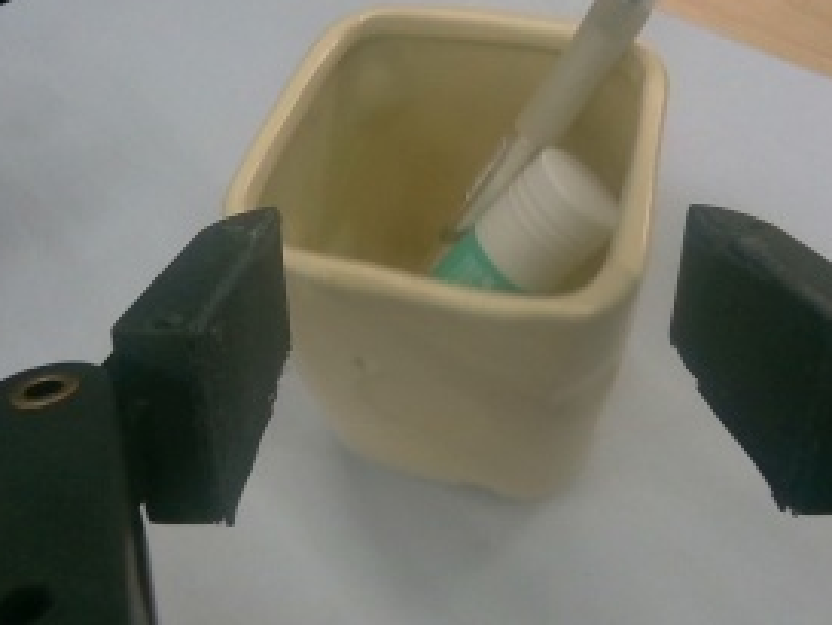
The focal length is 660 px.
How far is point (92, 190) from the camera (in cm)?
28.7
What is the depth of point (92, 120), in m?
0.315
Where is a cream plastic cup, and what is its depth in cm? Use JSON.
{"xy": [461, 373], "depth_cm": 13.2}
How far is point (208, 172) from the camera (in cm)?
28.9
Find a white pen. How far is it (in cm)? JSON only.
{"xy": [617, 16], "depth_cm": 13.5}
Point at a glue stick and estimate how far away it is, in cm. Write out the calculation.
Position in the image: (547, 227)
Edge pixels: (493, 205), (564, 276)
Size in pixels = √((564 − 493)² + (276 − 205)²) = 100 px
True size ≈ 2.4 cm
Distance = focal length × true size ÷ size in pixels = 660 × 2.4 ÷ 100 = 15.8 cm
